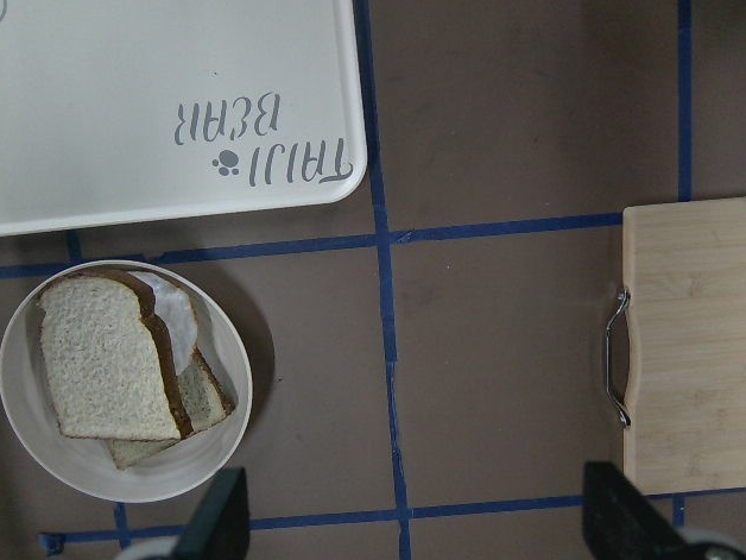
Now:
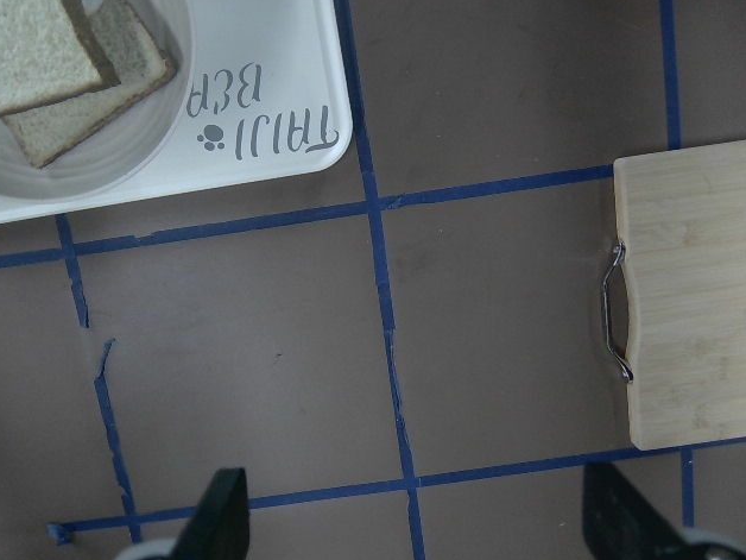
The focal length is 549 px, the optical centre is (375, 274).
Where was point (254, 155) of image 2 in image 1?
[268, 182]
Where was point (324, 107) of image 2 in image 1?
[340, 140]
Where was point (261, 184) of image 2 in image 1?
[273, 212]
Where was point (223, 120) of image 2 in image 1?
[239, 147]
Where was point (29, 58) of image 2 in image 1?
moved
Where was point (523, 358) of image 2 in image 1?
[522, 397]
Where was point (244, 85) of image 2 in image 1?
[261, 113]
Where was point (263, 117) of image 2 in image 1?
[278, 145]
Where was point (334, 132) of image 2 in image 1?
[348, 165]
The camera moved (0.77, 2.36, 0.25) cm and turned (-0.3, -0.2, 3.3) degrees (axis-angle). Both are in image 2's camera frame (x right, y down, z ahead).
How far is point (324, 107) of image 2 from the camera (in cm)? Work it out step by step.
In image 1: (340, 140)
Lens distortion: small
Without the rotation = (340, 140) rotated by (0.3, 0.2, -3.3) degrees = (334, 139)
Disparity in y = 139 - 107 = 32 px
Pixels from centre = 139 - 274 = -135 px
Depth = (focal length * move down - pixels from centre * move ahead) / disparity = (549 * 2.36 - (-135) * 0.25) / 32 = (1295.64 - (-33.75)) / 32 = 1329.39 / 32 = 41.5 cm
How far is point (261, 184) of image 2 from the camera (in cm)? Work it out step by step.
In image 1: (273, 212)
Lens distortion: small
Without the rotation = (273, 212) rotated by (0.3, 0.2, -3.3) degrees = (271, 215)
Disparity in y = 215 - 184 = 31 px
Pixels from centre = 215 - 274 = -59 px
Depth = (focal length * move down - pixels from centre * move ahead) / disparity = (549 * 2.36 - (-59) * 0.25) / 31 = (1295.64 - (-14.75)) / 31 = 1310.39 / 31 = 42.3 cm
